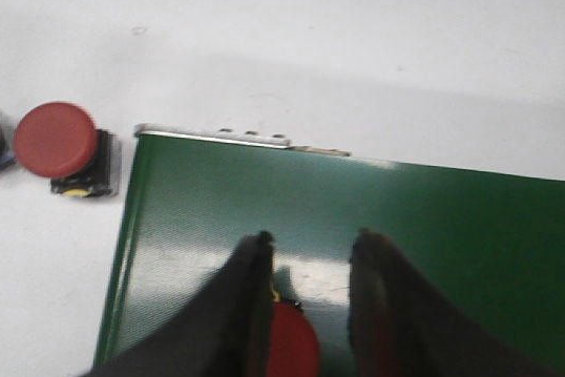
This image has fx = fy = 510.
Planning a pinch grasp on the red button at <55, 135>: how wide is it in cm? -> About 3.9 cm.
